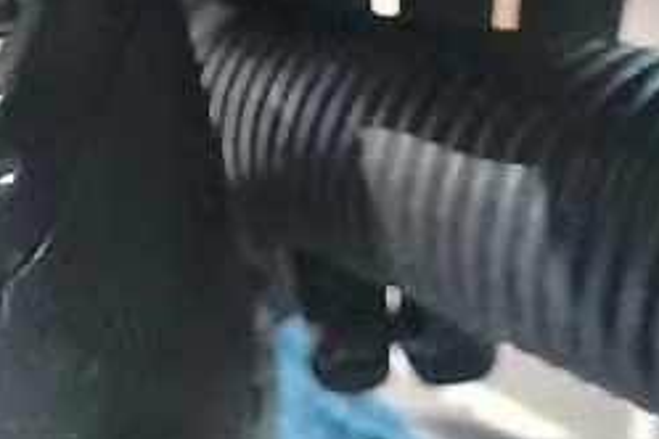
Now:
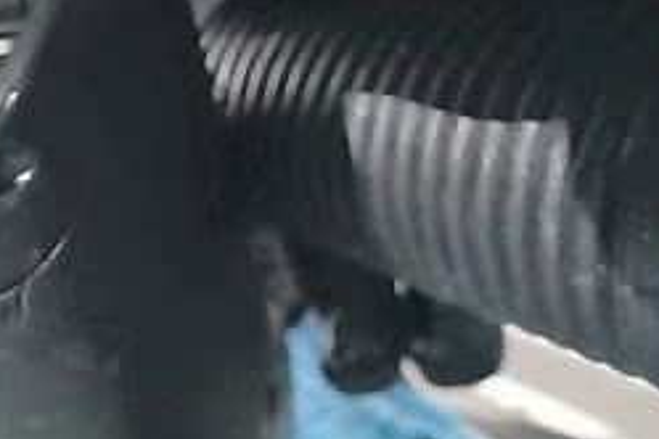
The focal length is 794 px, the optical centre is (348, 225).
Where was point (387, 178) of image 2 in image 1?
moved
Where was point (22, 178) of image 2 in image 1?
moved
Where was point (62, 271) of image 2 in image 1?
on the gripper
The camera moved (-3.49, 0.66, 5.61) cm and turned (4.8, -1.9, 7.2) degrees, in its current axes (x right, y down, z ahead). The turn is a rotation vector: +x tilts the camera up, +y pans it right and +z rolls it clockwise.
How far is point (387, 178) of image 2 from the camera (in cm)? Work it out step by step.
In image 1: it moved, so can't triangulate
Depth ≈ 7.6 cm
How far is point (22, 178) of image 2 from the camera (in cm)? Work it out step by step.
In image 1: it moved, so can't triangulate
Depth ≈ 5.7 cm
